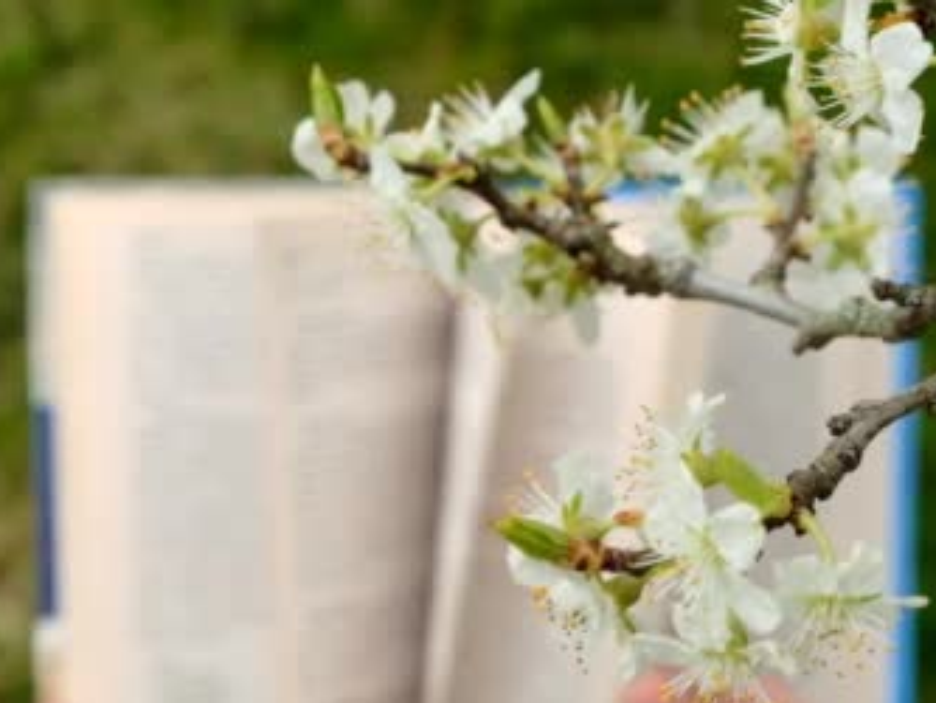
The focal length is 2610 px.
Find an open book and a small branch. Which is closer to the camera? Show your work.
Open book: pixel (369, 552), depth ≈ 78.2 cm
Small branch: pixel (676, 274), depth ≈ 54.3 cm
Compare the depths: 54.3 < 78.2
Answer: small branch
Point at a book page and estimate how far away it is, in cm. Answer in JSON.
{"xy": [355, 549], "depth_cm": 77.7}
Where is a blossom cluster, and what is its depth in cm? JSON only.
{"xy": [695, 569], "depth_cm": 48.1}
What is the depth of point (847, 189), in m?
0.549
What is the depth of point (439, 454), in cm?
79.8
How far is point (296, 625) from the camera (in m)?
0.769
